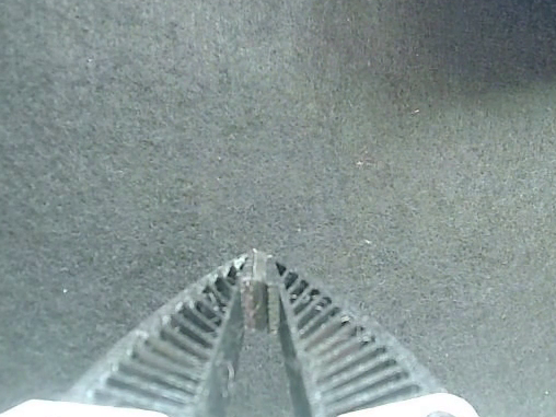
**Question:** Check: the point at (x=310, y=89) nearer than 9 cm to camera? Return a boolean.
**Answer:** False

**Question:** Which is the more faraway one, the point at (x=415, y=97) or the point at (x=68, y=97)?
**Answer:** Probably the point at (x=415, y=97).

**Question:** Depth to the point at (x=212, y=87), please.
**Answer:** The camera is 16.3 cm from the point at (x=212, y=87).

